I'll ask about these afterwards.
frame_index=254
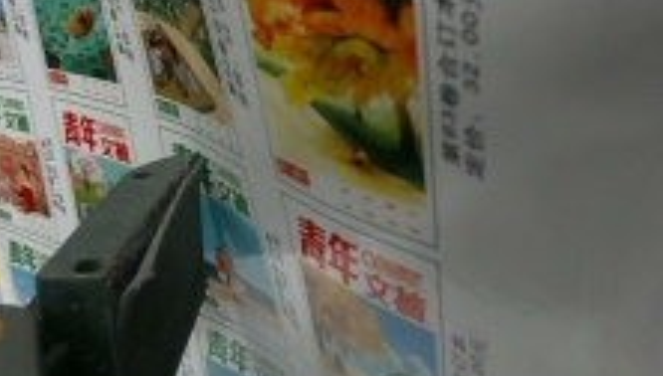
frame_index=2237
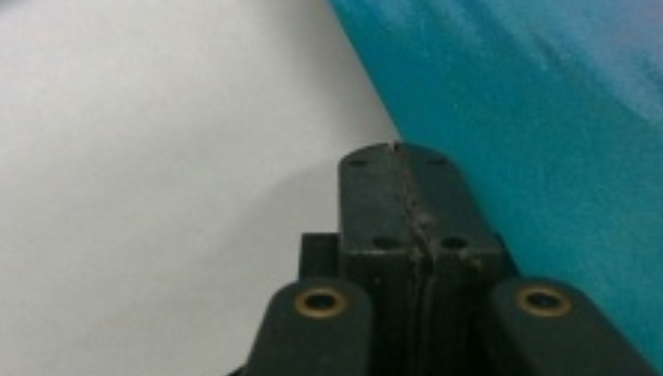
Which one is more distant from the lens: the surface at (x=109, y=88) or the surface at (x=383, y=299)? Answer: The surface at (x=109, y=88).
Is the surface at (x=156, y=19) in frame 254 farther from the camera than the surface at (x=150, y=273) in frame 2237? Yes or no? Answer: No.
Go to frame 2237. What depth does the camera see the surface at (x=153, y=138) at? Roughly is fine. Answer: Approx. 0.13 m.
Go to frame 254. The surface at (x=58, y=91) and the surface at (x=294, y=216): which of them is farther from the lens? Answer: The surface at (x=58, y=91).
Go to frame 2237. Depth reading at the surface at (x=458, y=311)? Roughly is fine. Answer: Approx. 0.07 m.
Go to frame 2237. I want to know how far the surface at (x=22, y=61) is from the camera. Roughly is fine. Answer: Approx. 0.14 m.
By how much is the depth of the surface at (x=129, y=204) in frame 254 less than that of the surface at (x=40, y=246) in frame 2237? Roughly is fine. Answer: 0.03 m.
